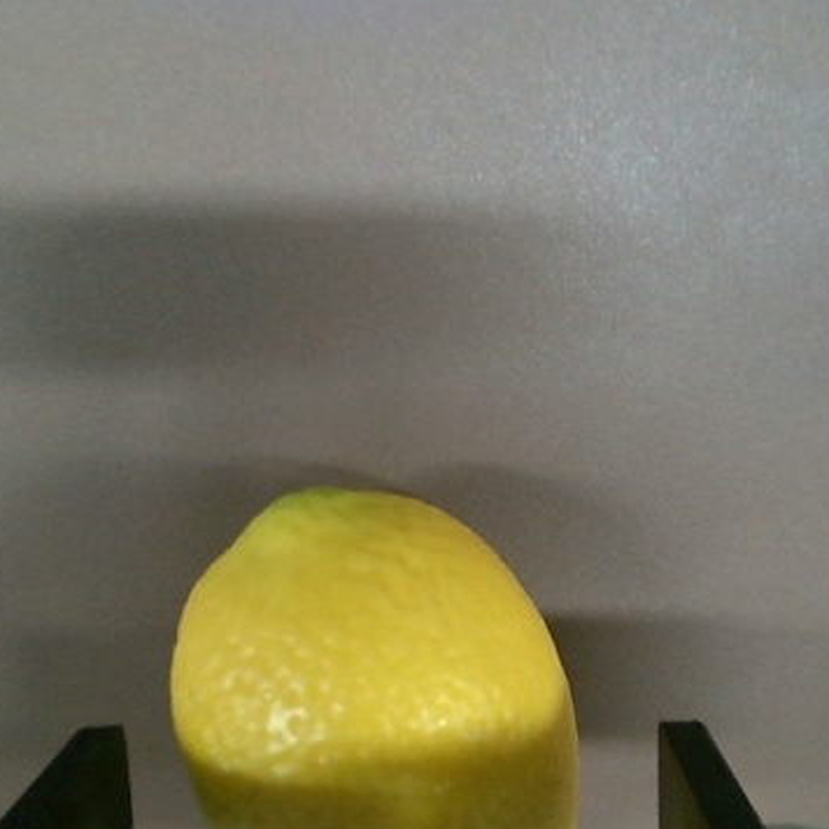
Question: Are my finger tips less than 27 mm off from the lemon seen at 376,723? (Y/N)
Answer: N

